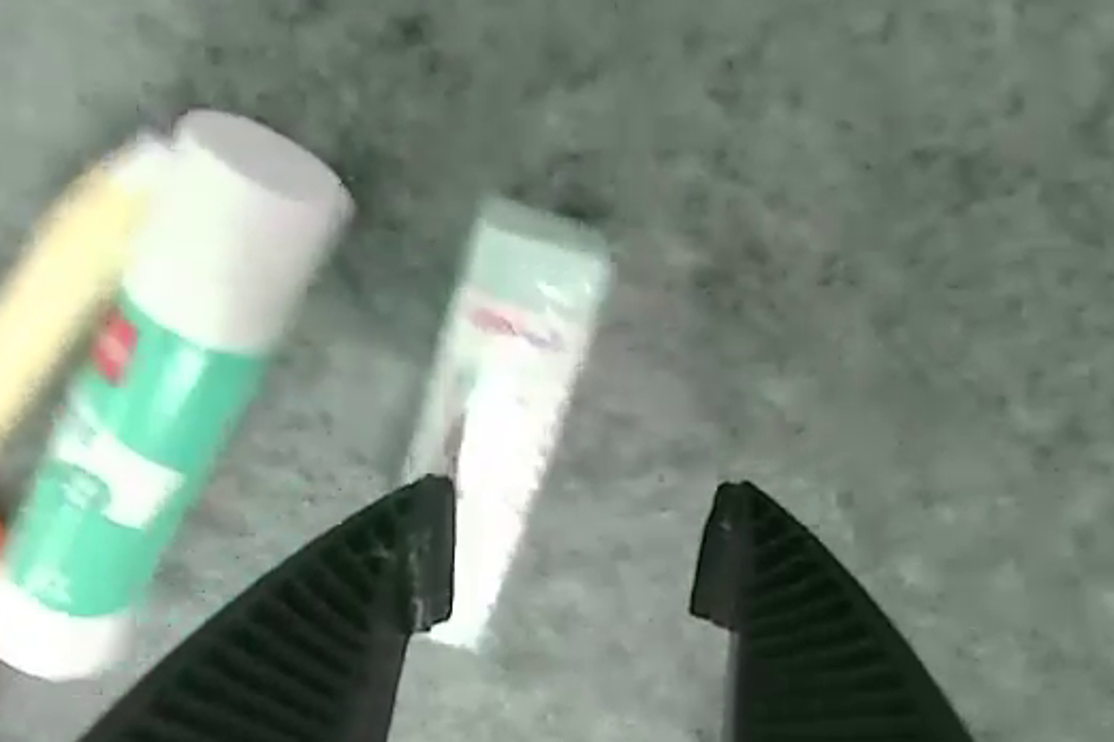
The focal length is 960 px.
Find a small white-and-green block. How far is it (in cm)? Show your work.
Pixel: (506, 401)
Opposite edges: (427, 631), (552, 216)
Apparent size = sqrt((552 - 427)**2 + (631 - 216)**2) = 433 px
True size ~ 5.6 cm
Distance = focal length * true size / apparent size = 960 * 5.6 / 433 = 12.4 cm
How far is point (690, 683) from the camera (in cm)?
15.9
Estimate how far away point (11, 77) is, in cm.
12.3
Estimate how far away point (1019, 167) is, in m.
0.122
